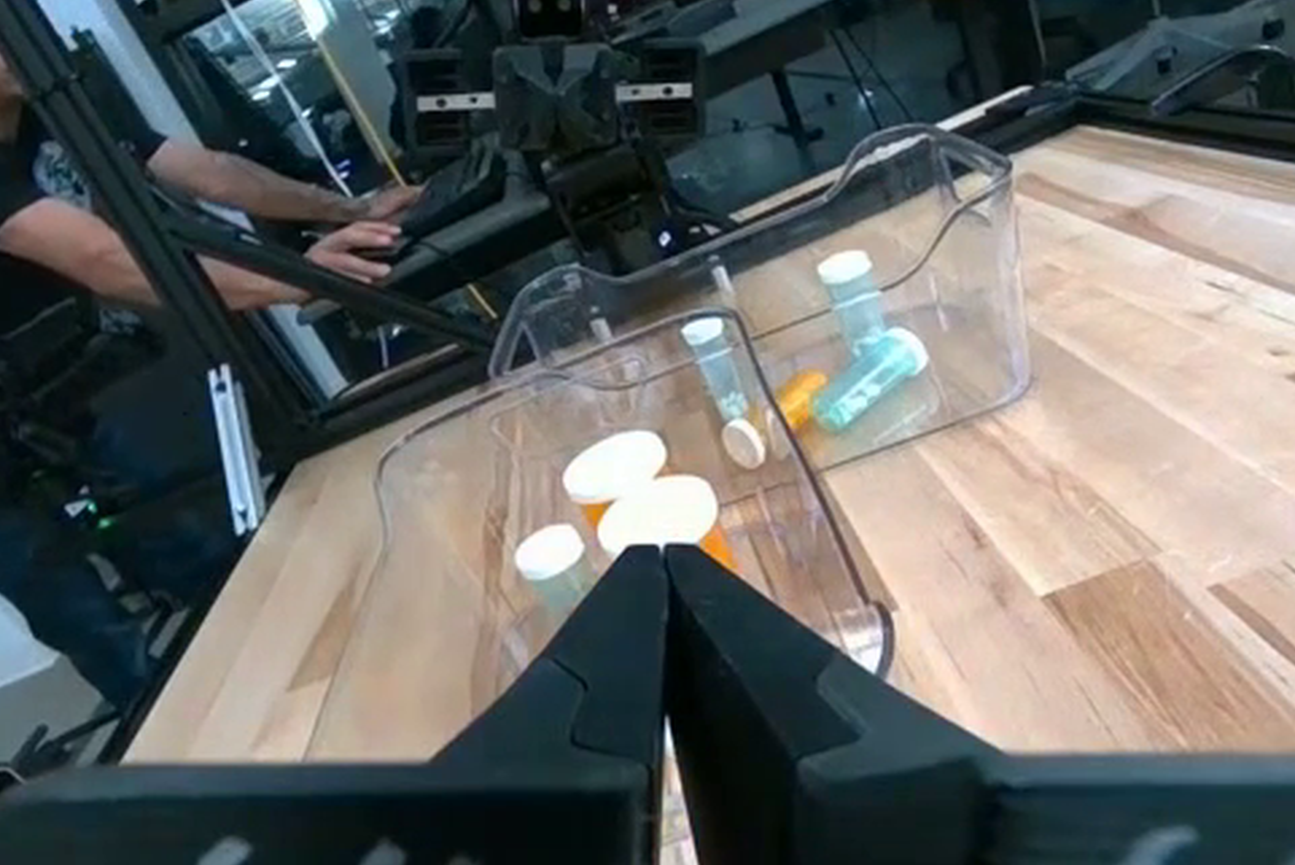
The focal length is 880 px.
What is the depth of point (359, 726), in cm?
40.4
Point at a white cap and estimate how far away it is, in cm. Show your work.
Location: (669, 513)
Edges: (602, 523), (716, 504)
Span in the image = √((716 − 602)² + (523 − 504)²) = 116 px
Actual span ≈ 4.4 cm
Distance = focal length × actual span / span in the image = 880 × 4.4 / 116 = 33.4 cm
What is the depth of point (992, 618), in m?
0.305
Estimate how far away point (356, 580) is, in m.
0.537
